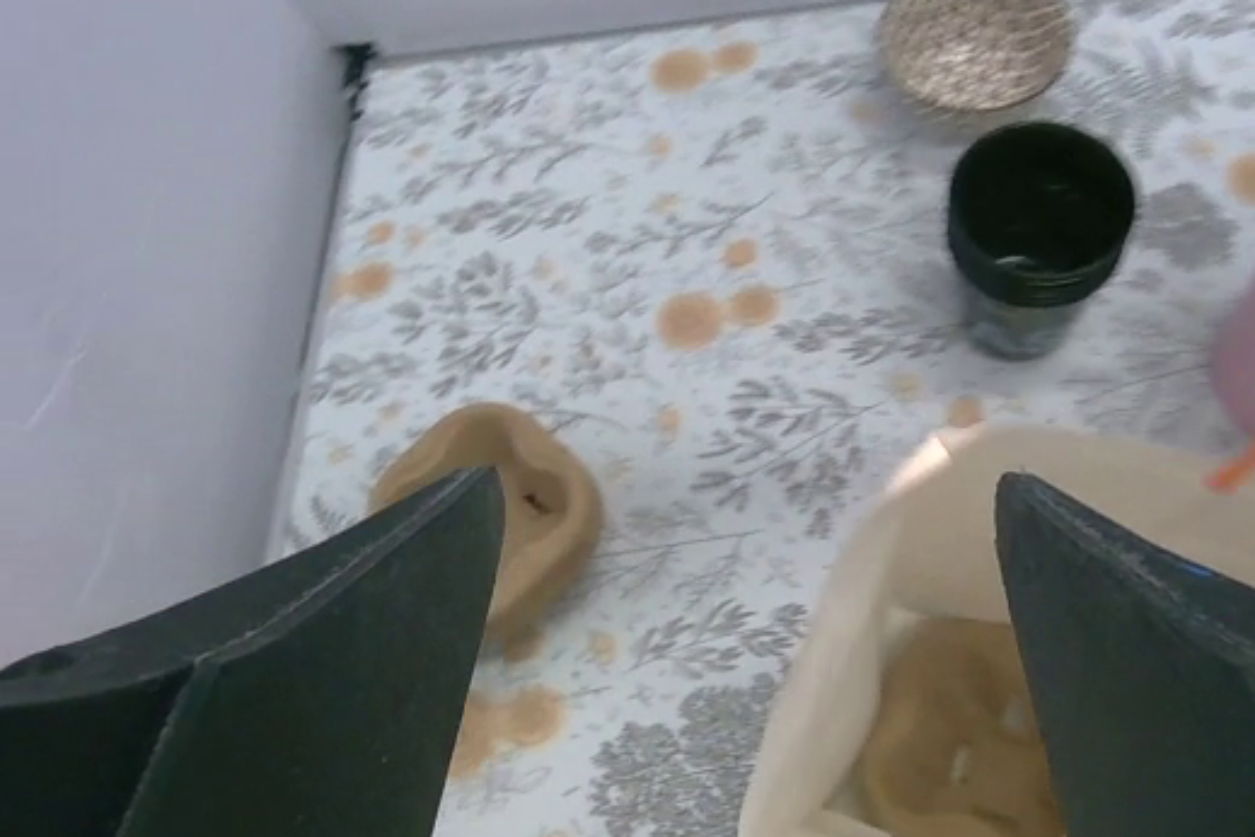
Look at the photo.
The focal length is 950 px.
Judging from the image, the lidless black cup is about 12 centimetres long.
The lidless black cup measures 9 centimetres across.
In this image, the depth of the lidless black cup is roughly 50 centimetres.
The brown pulp cup carrier located at 550,489 sits 49 centimetres from the camera.
